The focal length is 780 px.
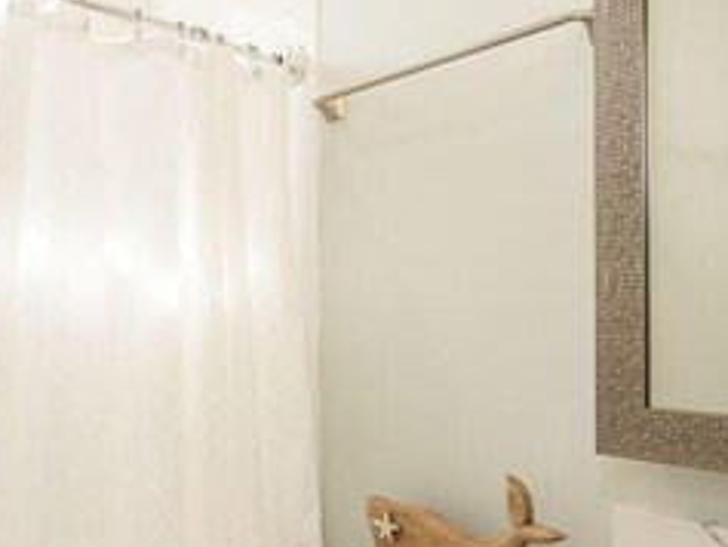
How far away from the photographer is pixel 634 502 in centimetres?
131

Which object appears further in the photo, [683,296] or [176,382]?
[176,382]

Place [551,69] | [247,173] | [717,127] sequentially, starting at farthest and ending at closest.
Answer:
1. [247,173]
2. [551,69]
3. [717,127]

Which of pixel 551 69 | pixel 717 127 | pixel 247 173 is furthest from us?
pixel 247 173

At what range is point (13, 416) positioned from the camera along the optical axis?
1325 millimetres

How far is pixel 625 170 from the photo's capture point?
1308 mm

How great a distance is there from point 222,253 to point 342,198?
378 mm

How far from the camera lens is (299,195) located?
76.0 inches

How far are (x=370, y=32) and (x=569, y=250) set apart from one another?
29.0 inches

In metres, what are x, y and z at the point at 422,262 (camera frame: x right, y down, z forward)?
(0.11, -0.02, 1.68)

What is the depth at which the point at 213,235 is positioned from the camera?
63.3 inches

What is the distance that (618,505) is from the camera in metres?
1.32

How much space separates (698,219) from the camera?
1.25m

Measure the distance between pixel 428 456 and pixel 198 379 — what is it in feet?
1.66

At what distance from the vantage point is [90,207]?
4.64 ft

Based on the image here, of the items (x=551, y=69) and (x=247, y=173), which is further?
(x=247, y=173)

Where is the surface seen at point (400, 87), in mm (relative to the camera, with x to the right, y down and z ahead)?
(69, -403, 1746)

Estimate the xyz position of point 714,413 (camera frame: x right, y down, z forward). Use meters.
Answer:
(0.51, 0.21, 1.19)

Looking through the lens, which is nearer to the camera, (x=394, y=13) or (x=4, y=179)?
(x=4, y=179)

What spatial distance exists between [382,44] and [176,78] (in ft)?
1.58

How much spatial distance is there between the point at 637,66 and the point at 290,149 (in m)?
0.89

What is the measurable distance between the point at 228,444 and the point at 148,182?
55 centimetres

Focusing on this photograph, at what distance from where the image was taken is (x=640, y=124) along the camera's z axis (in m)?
1.30
